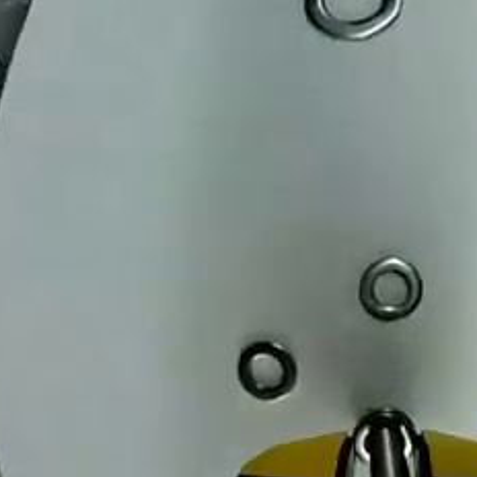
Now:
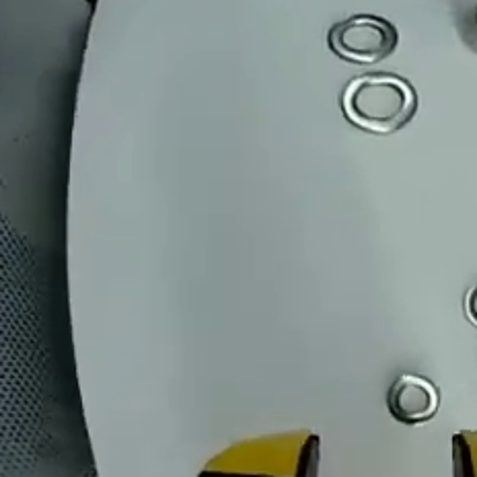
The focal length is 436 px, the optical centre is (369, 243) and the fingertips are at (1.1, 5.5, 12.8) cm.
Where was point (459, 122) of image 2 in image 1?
[442, 45]
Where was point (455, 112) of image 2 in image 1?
[442, 32]
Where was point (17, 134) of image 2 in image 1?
out of view
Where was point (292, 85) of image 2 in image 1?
out of view
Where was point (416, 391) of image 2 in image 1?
[270, 365]
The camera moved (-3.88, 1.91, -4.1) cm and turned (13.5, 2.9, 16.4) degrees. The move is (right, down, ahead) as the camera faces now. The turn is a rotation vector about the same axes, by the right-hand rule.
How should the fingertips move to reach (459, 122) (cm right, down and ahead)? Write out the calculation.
Same point in image 1: (442, 45)
Lens distortion: noticeable, but triangulation still works here
Corrected for the turn = (442, 45) rotated by (-13.5, -2.9, -16.4) degrees = (375, 150)
Shift in x = 375 - 459 = -84 px
Pixels from centre = 375 - 369 = 6 px
Depth = (focal length * move right - pixels from centre * move ahead) / shift = (436 * (-3.88) - 6 * (-4.1)) / (-84) = (-1691.68 - (-24.6)) / (-84) = -1667.08 / (-84) = 19.8 cm
Right of the camera ≈ 4.3 cm
Down from the camera ≈ -5.8 cm
Offset = (right, down, depth) - fingertips = (4.3, -5.8, 19.8) - (1.1, 5.5, 12.8) = (3.2, -11.3, 7.0) cm
If I closed now, would that point be between the fingertips? no
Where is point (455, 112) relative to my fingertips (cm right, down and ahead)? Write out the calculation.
Same point in image 1: (442, 32)
Lens distortion: noticeable, but triangulation still works here
Corrected for the turn = (442, 32) rotated by (-13.5, -2.9, -16.4) degrees = (371, 139)
Shift in x = 371 - 455 = -84 px
Pixels from centre = 371 - 369 = 2 px
Depth = (focal length * move right - pixels from centre * move ahead) / shift = (436 * (-3.88) - 2 * (-4.1)) / (-84) = (-1691.68 - (-8.2)) / (-84) = -1683.48 / (-84) = 20.0 cm
Right of the camera ≈ 4.1 cm
Down from the camera ≈ -6.3 cm
Offset = (right, down, depth) - fingertips = (4.1, -6.3, 20.0) - (1.1, 5.5, 12.8) = (3.0, -11.8, 7.2) cm
If I closed now, would that point be between the fingertips? no
